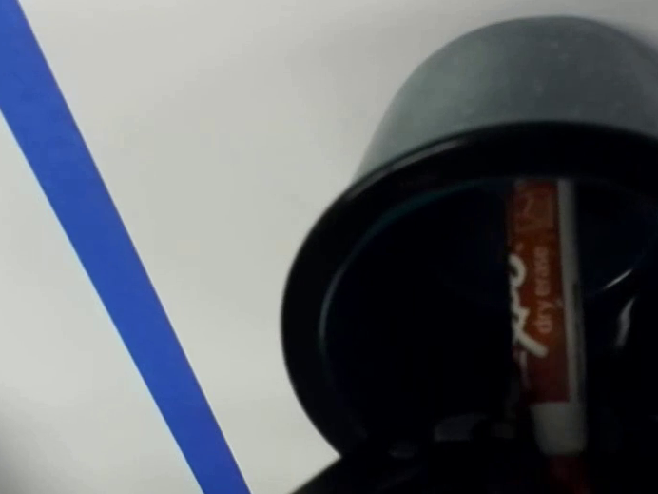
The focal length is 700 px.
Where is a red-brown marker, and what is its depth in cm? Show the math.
Position in the image: (547, 301)
Edges: (514, 352), (583, 347)
Apparent size = sqrt((583 - 514)**2 + (352 - 347)**2) = 69 px
Real size ~ 1.5 cm
Distance from the camera = focal length * real size / apparent size = 700 * 1.5 / 69 = 15.2 cm
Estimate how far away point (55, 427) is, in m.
0.312
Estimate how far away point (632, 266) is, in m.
0.205
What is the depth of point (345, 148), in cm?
21.4
